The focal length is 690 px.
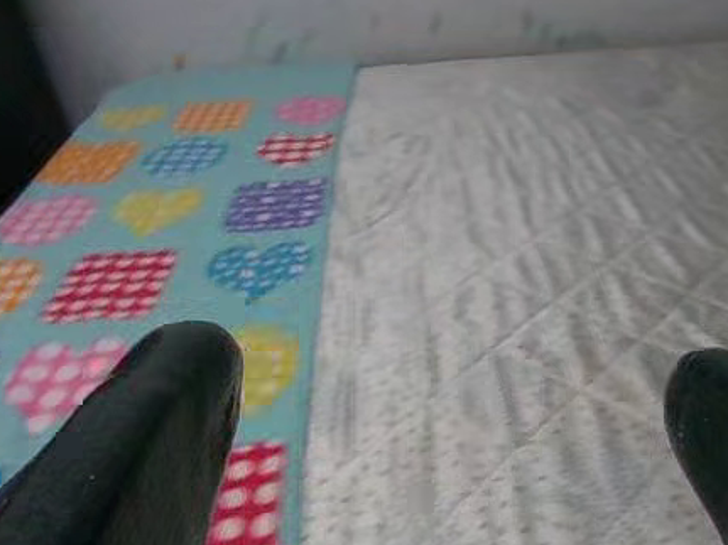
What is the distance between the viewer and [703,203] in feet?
2.802

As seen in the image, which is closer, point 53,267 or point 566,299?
point 566,299

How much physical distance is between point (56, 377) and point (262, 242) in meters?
0.296

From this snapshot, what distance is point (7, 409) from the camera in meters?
0.686

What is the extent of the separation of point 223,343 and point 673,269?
2.428 feet

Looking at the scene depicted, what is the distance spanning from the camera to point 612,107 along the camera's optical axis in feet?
3.757

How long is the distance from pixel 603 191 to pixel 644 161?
0.365ft

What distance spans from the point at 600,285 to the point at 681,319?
94 mm

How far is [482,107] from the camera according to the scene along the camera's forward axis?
120.0 centimetres

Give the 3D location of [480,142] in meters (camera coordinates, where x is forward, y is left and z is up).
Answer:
(1.078, -0.182, 0.202)

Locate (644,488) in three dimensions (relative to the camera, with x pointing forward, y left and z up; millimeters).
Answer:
(508, -218, -168)

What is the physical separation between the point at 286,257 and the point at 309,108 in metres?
0.481

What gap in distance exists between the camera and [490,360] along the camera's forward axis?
0.654 metres

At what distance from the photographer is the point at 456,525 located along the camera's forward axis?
505 millimetres

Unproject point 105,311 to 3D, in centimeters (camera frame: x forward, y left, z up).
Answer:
(80.4, 29.5, -4.6)

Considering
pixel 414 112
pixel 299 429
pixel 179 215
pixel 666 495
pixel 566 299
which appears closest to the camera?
pixel 666 495

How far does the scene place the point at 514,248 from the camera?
2.666ft

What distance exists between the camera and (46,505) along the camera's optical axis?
0.061 metres

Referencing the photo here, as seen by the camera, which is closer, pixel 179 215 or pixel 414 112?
pixel 179 215

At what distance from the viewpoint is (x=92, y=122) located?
127.7 centimetres

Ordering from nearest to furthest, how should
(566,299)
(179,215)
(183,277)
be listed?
1. (566,299)
2. (183,277)
3. (179,215)

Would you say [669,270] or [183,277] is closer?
[669,270]

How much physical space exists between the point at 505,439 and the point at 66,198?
2.527 ft
